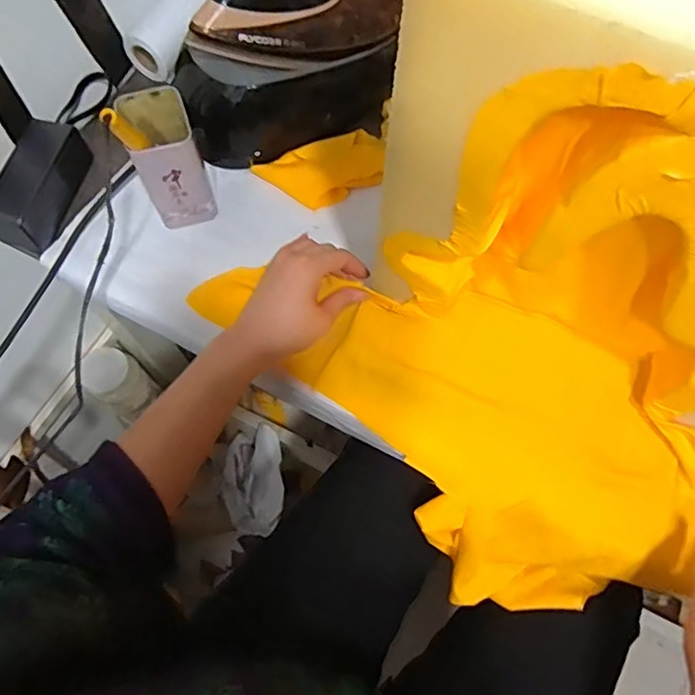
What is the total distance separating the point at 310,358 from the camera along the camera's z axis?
20.84 inches

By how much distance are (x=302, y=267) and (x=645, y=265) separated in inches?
10.02

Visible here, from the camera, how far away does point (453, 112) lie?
315 millimetres

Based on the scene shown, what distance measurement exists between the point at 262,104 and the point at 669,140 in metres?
0.44

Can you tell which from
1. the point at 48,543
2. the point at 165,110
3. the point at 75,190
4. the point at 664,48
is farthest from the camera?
the point at 75,190

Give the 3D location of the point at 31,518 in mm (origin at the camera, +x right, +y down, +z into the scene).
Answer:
(-228, 123, 412)

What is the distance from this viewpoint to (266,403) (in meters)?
1.24

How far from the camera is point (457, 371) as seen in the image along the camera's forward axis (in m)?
0.52

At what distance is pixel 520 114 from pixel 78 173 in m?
0.50

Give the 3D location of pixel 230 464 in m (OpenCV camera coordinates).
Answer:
(-0.231, 0.231, 1.128)

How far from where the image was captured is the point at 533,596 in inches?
20.83

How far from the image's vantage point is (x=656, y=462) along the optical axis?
0.48m

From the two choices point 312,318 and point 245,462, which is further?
point 245,462

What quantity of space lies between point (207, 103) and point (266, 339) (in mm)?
293

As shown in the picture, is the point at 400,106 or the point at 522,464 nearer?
the point at 400,106

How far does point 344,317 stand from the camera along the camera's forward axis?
0.53 m

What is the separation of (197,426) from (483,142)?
305mm

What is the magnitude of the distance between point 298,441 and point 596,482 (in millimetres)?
684

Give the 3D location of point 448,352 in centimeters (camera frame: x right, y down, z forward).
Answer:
(9.2, 0.4, 52.0)

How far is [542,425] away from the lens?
49.4 centimetres

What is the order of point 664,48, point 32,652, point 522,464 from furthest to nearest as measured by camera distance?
point 522,464, point 32,652, point 664,48

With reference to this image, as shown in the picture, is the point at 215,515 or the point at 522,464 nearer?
the point at 522,464

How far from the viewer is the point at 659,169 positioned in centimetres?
28.5
